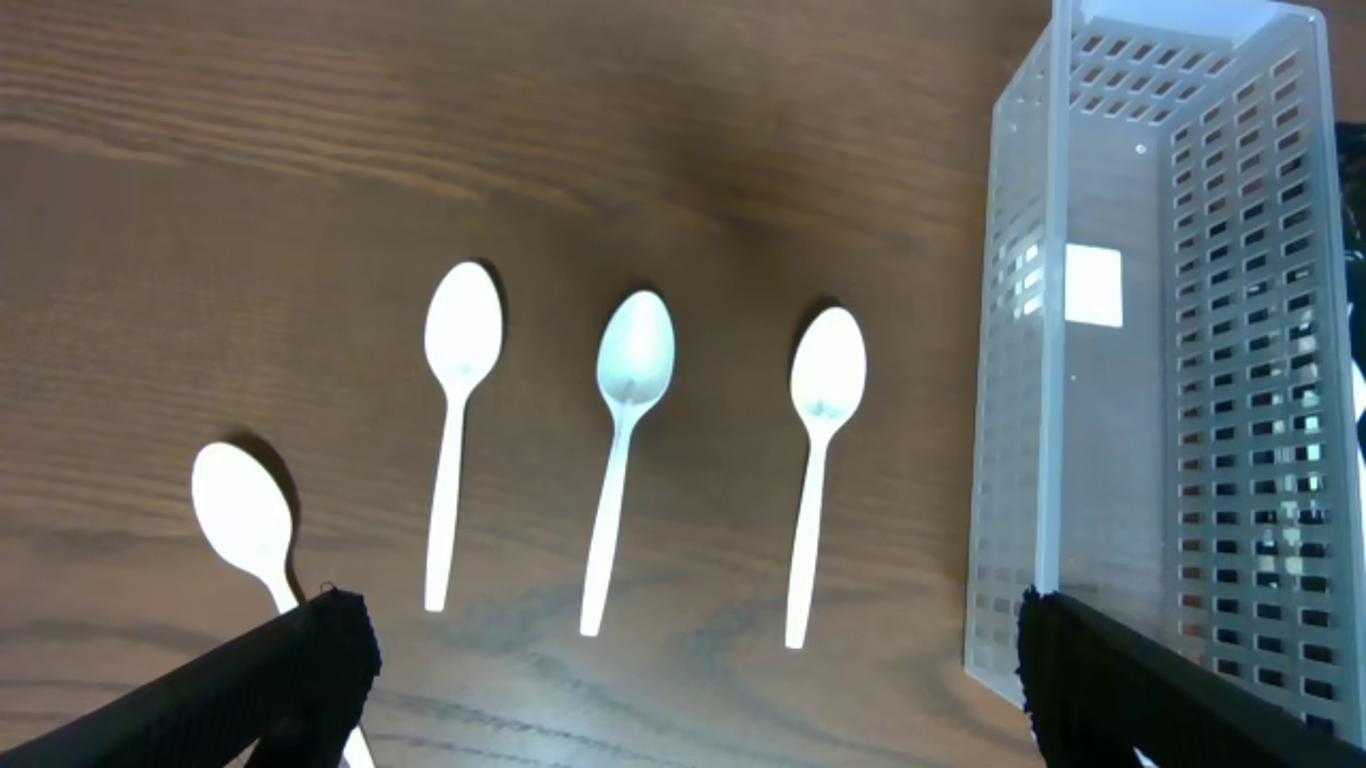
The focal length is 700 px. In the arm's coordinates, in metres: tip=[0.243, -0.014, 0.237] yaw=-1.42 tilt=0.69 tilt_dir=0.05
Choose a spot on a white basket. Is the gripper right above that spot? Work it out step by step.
White basket: at (1164, 461)
Spot straight below the gripper: (643, 568)
Error right in the picture ≈ 0.270 m
Error up in the picture ≈ 0.056 m
Picture right, in the arm's axes = (cos(yaw), sin(yaw)) = (cos(-1.42), sin(-1.42)) = (0.150, -0.989)
Picture up, in the arm's axes = (-sin(yaw), cos(yaw)) = (0.989, 0.150)
Move = error right × picture right + error up × picture up = 0.270 × (0.150, -0.989) + 0.056 × (0.989, 0.150) = (0.096, -0.259) m
Target = tip + move = (0.243, -0.014) + (0.096, -0.259) = (0.339, -0.273) m
Length of the move = √(0.096² + (-0.259)²) = 0.276 m
Lined up (within 0.02 m)? 0.276 ≥ 0.02, so no
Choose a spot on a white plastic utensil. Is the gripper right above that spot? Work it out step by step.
White plastic utensil: at (632, 355)
Spot straight below the gripper: (643, 568)
Error right in the picture ≈ -0.009 m
Error up in the picture ≈ 0.102 m
Picture right, in the arm's axes = (cos(yaw), sin(yaw)) = (cos(-1.42), sin(-1.42)) = (0.150, -0.989)
Picture up, in the arm's axes = (-sin(yaw), cos(yaw)) = (0.989, 0.150)
Move = error right × picture right + error up × picture up = -0.009 × (0.150, -0.989) + 0.102 × (0.989, 0.150) = (0.100, 0.024) m
Target = tip + move = (0.243, -0.014) + (0.100, 0.024) = (0.343, 0.010) m
Length of the move = √(0.100² + 0.024²) = 0.103 m
Lined up (within 0.02 m)? 0.103 ≥ 0.02, so no
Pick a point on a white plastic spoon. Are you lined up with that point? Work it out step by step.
White plastic spoon: at (833, 359)
Spot straight below the gripper: (643, 568)
Error right in the picture ≈ 0.093 m
Error up in the picture ≈ 0.103 m
Picture right, in the arm's axes = (cos(yaw), sin(yaw)) = (cos(-1.42), sin(-1.42)) = (0.150, -0.989)
Picture up, in the arm's axes = (-sin(yaw), cos(yaw)) = (0.989, 0.150)
Move = error right × picture right + error up × picture up = 0.093 × (0.150, -0.989) + 0.103 × (0.989, 0.150) = (0.116, -0.077) m
Target = tip + move = (0.243, -0.014) + (0.116, -0.077) = (0.359, -0.091) m
Length of the move = √(0.116² + (-0.077)²) = 0.139 m
Lined up (within 0.02 m)? 0.139 ≥ 0.02, so no
